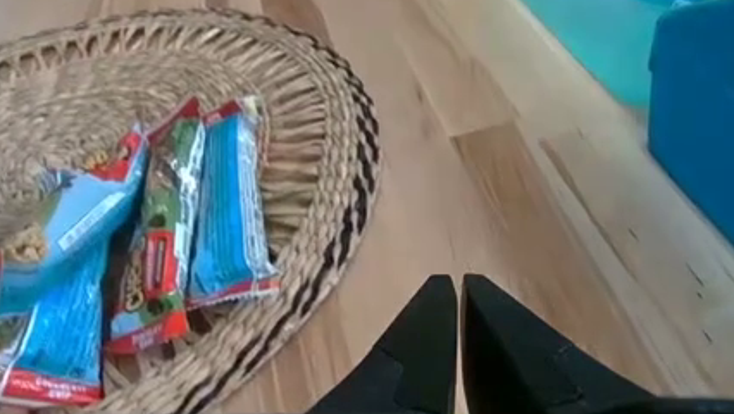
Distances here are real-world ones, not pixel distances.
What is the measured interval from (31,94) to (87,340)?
0.767 feet

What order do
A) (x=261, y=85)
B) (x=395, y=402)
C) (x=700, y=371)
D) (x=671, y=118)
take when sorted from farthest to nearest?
(x=261, y=85) > (x=671, y=118) > (x=700, y=371) > (x=395, y=402)

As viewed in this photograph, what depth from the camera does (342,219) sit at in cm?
28.4

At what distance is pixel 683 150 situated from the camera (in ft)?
0.856

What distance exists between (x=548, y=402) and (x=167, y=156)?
25.6 centimetres

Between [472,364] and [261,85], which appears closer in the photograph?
[472,364]

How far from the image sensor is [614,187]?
27.7cm

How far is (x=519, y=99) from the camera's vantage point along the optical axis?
1.098 feet

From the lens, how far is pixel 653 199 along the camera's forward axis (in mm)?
268

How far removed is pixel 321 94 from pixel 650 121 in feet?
0.610

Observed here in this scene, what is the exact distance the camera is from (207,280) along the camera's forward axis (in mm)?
247

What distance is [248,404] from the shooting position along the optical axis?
8.78 inches

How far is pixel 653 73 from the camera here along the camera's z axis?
0.266 metres

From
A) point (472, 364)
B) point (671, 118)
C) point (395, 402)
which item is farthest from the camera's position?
point (671, 118)

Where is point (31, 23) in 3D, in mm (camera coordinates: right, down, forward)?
(-278, -152, 483)

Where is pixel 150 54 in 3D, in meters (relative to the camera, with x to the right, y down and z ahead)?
(-0.153, -0.109, 0.414)

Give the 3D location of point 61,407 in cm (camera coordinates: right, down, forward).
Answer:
(-11.7, 7.7, 22.5)

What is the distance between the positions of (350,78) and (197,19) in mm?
153

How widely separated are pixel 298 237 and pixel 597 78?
203 mm

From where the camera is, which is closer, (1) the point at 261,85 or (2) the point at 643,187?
(2) the point at 643,187

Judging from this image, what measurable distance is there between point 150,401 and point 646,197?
23.5 centimetres

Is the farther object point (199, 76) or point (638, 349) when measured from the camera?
point (199, 76)

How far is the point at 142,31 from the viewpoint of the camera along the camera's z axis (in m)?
0.440
